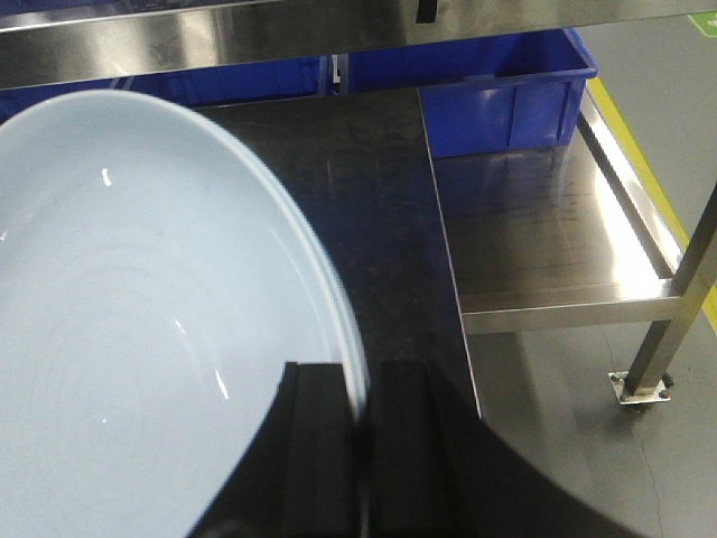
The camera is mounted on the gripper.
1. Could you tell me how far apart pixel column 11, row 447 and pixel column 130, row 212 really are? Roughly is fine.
Approximately 8 cm.
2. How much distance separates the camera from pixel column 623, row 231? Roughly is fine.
Approximately 99 cm.
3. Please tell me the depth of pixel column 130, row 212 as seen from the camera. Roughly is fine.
Approximately 17 cm.
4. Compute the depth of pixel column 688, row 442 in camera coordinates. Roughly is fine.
Approximately 108 cm.
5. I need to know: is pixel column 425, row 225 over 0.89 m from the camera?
Nope.
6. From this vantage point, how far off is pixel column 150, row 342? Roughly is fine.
Approximately 17 cm.
